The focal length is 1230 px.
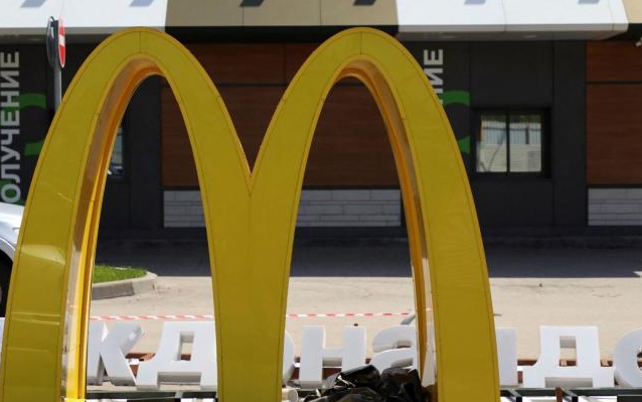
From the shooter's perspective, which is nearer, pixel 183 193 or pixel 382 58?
pixel 382 58

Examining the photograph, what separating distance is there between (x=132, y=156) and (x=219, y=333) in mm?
15042

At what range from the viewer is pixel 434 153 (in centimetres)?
715

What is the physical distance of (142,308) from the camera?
47.2ft

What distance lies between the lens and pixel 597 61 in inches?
868

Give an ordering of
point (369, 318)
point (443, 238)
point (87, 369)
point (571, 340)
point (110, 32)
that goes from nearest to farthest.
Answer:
point (443, 238), point (87, 369), point (571, 340), point (369, 318), point (110, 32)

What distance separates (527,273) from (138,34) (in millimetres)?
11541

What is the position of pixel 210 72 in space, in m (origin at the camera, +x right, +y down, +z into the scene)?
(-1.94, -2.27, 21.58)

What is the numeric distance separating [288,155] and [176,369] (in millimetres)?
2768

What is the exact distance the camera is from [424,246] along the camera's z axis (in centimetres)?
752

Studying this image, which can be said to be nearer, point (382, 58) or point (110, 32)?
point (382, 58)

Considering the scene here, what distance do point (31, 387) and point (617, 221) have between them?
16.8 metres

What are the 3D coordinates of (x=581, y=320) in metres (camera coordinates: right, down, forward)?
(2.80, 1.29, 13.44)

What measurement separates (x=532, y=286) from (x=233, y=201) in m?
9.95

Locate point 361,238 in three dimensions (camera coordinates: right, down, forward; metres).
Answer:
(0.70, 0.64, 21.40)

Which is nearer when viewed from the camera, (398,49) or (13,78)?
(398,49)

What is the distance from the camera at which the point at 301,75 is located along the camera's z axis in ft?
23.6

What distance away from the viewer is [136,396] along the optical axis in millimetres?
7915

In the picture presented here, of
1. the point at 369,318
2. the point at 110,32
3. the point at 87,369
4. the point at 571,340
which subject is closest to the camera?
the point at 87,369

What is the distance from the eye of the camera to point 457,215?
7111 mm

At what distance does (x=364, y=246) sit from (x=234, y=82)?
12.1ft

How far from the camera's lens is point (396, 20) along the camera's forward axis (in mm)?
20052

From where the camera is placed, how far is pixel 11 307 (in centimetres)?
692
